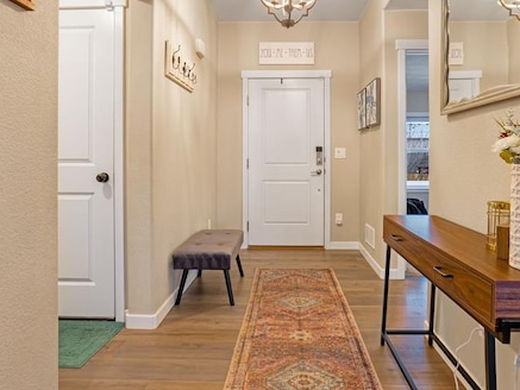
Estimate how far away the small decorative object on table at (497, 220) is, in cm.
136.9
